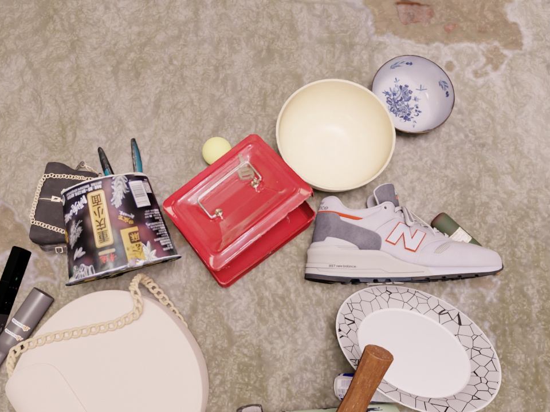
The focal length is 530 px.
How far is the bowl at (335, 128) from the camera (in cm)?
69.5
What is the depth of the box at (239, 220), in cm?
67.1
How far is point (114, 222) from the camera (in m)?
0.576
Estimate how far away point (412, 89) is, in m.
0.704
